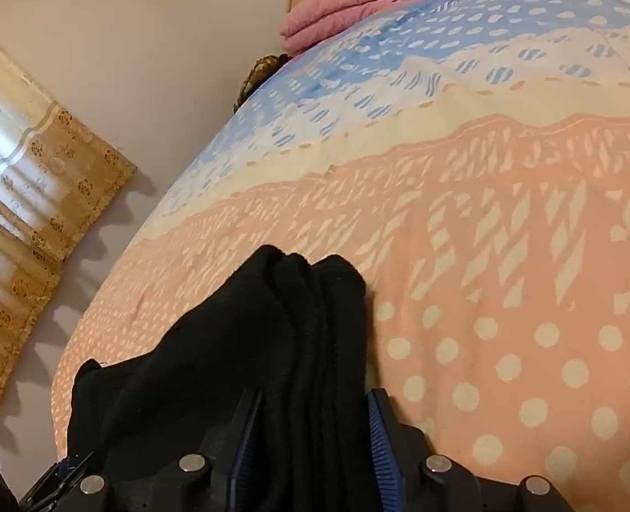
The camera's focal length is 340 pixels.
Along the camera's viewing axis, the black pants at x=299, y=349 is 12.2 cm out.
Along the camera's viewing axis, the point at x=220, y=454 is 7.5 cm out.
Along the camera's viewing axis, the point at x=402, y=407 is 10.1 cm out.
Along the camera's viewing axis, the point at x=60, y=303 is 120.5 cm out.
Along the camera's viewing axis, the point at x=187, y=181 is 70.7 cm out.
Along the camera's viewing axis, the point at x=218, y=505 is 5.8 cm out.
